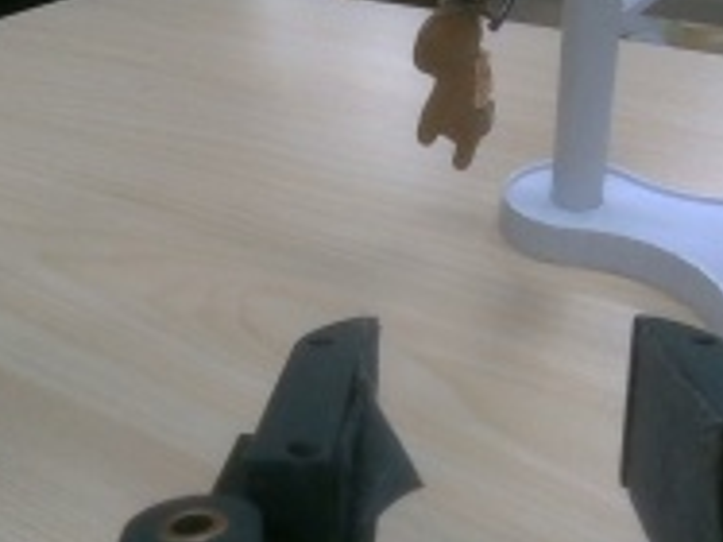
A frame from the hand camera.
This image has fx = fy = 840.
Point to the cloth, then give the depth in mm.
I can't spot any cloth.
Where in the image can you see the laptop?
I can't find the laptop in this picture.
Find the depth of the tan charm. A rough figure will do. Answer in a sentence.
That's 287 millimetres.
